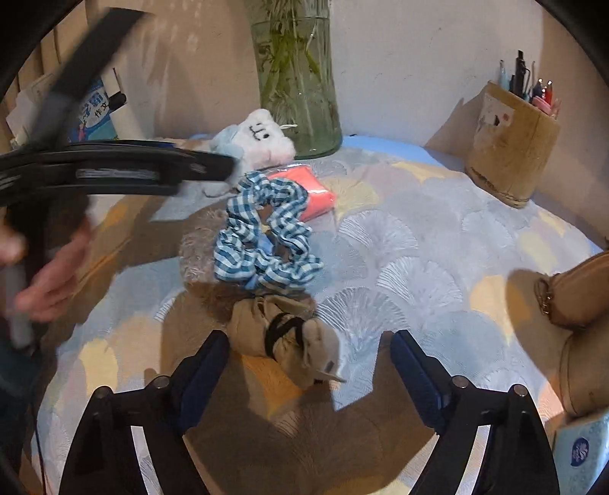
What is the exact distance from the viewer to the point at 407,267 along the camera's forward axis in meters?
0.138

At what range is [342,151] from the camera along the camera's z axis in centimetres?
23.0

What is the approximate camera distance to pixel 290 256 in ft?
0.393

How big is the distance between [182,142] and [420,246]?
0.350 m

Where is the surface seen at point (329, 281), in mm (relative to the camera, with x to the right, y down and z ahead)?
(13, 7, 137)

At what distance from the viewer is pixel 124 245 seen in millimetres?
173

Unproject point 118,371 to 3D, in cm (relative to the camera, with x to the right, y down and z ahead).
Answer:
(-12.5, 6.7, 10.7)

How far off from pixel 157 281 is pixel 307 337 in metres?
0.123

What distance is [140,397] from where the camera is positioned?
0.184ft

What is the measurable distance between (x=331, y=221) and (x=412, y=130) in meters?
0.194

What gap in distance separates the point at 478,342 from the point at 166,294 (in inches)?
7.86

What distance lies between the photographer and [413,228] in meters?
0.155

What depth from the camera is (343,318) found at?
4.86 inches

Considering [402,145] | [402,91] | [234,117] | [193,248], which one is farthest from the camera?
[234,117]

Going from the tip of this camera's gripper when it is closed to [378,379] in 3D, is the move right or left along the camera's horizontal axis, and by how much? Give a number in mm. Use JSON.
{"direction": "right", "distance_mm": 34}

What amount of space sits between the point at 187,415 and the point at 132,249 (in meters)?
0.170

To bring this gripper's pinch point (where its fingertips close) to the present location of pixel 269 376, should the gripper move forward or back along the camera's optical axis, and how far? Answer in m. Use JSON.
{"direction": "back", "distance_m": 0.021}

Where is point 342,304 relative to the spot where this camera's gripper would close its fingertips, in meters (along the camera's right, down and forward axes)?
(0.018, -0.017, -0.001)

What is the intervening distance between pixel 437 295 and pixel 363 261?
2.02 inches

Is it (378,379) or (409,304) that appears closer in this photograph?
(378,379)

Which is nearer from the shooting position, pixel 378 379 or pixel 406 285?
pixel 378 379

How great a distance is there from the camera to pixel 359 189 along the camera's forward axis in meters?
0.183

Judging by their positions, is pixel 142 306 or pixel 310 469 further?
pixel 142 306

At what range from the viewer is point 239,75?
0.752ft

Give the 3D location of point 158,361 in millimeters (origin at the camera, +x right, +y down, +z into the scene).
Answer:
(-90, 56, 113)

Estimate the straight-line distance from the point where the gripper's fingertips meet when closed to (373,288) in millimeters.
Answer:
45

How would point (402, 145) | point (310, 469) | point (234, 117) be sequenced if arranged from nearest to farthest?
point (310, 469), point (402, 145), point (234, 117)
